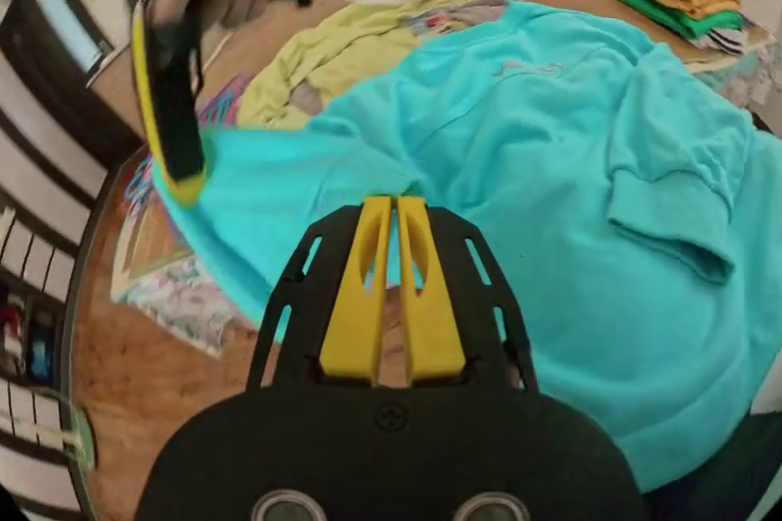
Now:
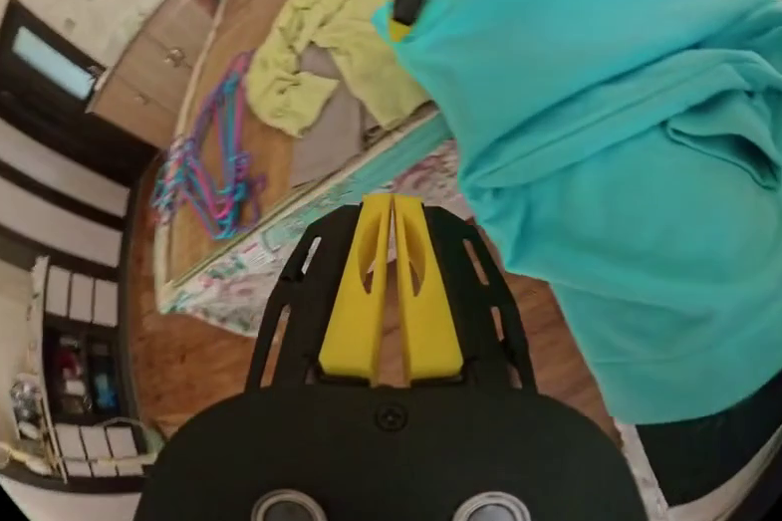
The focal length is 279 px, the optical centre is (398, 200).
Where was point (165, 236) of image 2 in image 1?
[132, 228]
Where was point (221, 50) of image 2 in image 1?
[225, 65]
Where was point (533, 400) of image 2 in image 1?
on the gripper
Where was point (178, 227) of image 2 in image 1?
[146, 223]
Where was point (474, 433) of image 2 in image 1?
on the gripper
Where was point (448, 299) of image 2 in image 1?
on the gripper
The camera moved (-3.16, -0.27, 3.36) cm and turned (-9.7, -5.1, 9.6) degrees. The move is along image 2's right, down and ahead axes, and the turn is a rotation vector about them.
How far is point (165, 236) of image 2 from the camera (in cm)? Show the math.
In image 1: (132, 228)
Lens distortion: too large to triangulate
Estimated depth ~ 61.9 cm
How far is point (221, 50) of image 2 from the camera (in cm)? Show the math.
In image 1: (225, 65)
Lens distortion: too large to triangulate
Estimated depth ~ 98.5 cm
